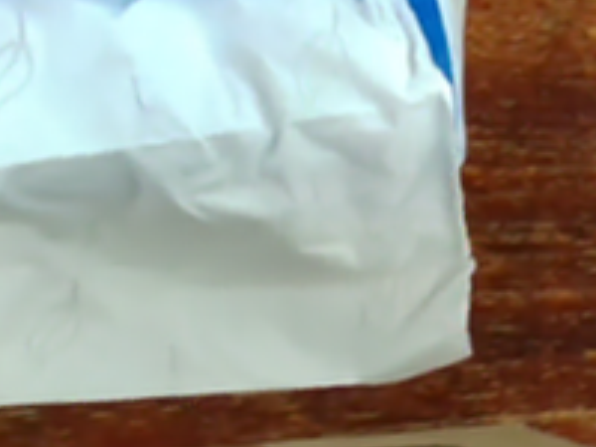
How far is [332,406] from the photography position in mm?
376

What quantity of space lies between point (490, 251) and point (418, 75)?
0.255 feet

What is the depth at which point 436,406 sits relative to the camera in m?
0.382

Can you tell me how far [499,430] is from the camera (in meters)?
0.370

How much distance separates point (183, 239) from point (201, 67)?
0.049 metres

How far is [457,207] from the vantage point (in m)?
0.347

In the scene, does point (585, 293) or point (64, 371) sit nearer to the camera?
point (64, 371)

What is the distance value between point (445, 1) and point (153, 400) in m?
0.132

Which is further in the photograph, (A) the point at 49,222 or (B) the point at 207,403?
(B) the point at 207,403

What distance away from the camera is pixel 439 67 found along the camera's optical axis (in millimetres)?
343

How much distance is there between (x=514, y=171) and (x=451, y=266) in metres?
0.047

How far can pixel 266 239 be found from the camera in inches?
13.65

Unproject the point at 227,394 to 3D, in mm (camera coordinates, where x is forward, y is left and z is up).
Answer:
(371, 19, -47)

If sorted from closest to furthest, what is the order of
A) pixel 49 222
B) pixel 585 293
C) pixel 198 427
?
pixel 49 222 → pixel 198 427 → pixel 585 293

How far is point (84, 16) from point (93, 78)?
0.015m

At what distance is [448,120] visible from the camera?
332 millimetres

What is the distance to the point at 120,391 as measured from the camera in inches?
14.33

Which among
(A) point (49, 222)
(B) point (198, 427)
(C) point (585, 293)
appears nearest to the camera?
(A) point (49, 222)

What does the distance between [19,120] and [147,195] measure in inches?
1.37

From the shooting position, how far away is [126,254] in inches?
14.09

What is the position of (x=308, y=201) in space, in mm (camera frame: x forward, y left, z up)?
(339, -3, 6)

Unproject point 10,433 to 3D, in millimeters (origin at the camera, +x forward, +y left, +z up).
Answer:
(360, 75, -55)
